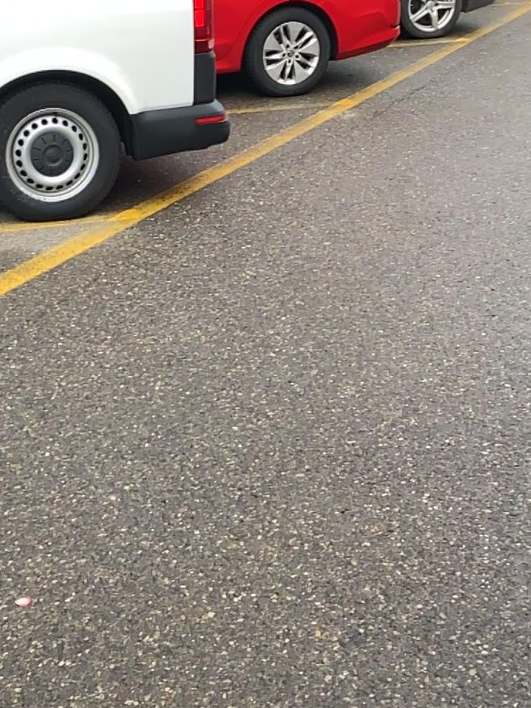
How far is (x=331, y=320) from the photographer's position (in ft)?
14.1

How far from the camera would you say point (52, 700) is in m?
2.34

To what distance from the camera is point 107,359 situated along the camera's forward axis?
12.9 feet

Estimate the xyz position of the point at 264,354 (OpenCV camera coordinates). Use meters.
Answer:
(-0.01, 0.00, 4.01)

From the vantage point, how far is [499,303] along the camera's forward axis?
14.6 feet

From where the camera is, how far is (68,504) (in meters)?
3.05

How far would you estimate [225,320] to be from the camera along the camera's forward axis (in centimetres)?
428

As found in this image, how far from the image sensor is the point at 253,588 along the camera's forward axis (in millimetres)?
2730

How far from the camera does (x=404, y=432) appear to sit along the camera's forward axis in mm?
3487

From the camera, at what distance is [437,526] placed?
118 inches

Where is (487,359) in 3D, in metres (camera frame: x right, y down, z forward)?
(0.72, 0.02, 3.98)
